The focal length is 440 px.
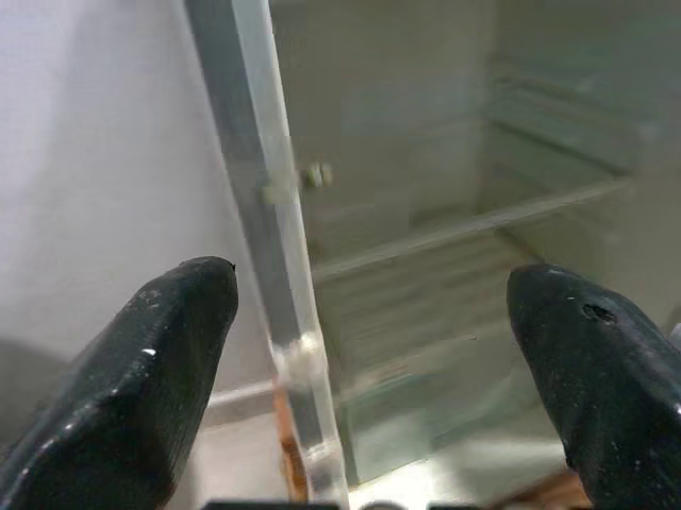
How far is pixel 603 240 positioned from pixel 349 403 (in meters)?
0.35

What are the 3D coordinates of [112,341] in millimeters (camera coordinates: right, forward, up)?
(-35, 64, -13)

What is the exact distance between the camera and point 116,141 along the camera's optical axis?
0.58m

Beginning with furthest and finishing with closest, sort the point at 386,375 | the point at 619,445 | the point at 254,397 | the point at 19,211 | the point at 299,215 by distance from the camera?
the point at 254,397 > the point at 19,211 > the point at 386,375 > the point at 299,215 > the point at 619,445

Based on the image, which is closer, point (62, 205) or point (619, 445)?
point (619, 445)

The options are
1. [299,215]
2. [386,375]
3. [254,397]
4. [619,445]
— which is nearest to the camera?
[619,445]

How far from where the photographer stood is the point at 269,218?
0.23 metres

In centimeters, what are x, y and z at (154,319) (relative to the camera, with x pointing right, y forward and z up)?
(-3.0, 6.6, -1.0)

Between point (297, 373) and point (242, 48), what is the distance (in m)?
0.21

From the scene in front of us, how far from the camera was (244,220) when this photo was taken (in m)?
0.23

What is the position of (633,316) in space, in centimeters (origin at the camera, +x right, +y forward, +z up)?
(4.7, 6.9, -1.0)

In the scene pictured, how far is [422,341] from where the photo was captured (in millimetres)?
484

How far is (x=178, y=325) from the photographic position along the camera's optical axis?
68 mm

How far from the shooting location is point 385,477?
599mm

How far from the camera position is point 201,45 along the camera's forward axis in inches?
6.88

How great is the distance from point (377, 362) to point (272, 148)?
315 mm

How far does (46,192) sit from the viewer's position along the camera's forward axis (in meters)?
0.59

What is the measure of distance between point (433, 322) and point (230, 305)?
16.94 inches

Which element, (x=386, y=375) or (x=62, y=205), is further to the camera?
(x=62, y=205)

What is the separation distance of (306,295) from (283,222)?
63 mm

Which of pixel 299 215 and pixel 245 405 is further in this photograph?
pixel 245 405

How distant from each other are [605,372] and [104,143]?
653 millimetres

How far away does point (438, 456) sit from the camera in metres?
0.61
